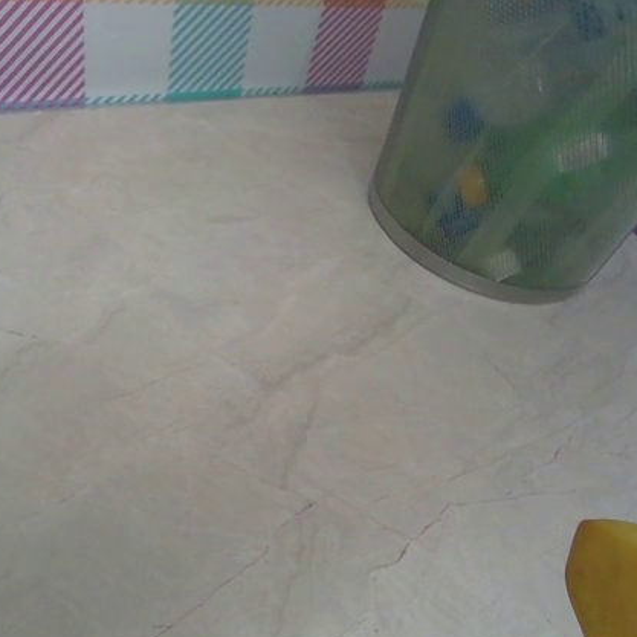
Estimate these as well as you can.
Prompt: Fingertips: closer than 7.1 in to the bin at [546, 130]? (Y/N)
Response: N.

